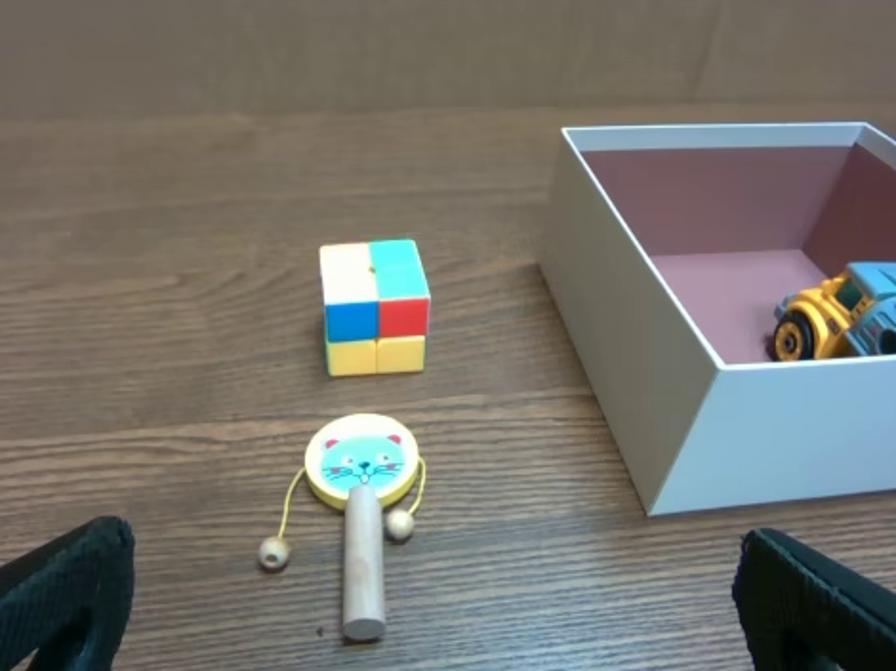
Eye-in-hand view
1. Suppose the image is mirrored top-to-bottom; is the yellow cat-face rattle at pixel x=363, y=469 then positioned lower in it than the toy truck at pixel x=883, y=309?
No
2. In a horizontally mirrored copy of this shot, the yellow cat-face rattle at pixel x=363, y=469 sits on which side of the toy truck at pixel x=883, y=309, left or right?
Right
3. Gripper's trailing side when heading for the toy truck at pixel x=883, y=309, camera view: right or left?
Left
